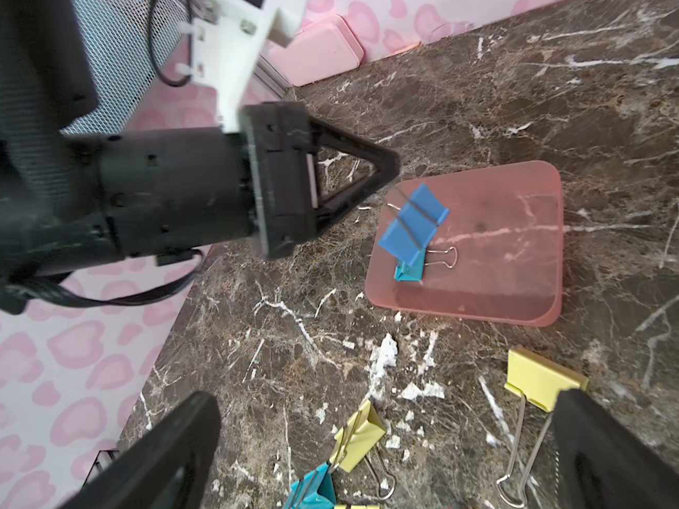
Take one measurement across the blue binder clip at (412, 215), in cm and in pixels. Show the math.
Physical size ≈ 5.3 cm
Edge pixels: (389, 253), (429, 189)
Size in pixels = √((429 − 389)² + (253 − 189)²) = 75 px
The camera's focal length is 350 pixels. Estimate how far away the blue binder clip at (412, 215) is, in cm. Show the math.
Distance from the camera = focal length × physical size ÷ size in pixels = 350 × 5.3 ÷ 75 = 24.7 cm
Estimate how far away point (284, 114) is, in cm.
15.2
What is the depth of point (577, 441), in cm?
8.4
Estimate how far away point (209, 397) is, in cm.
9.2
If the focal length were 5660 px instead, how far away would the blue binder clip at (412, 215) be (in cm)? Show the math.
Distance from the camera = focal length × physical size ÷ size in pixels = 5660 × 5.3 ÷ 75 = 400.0 cm
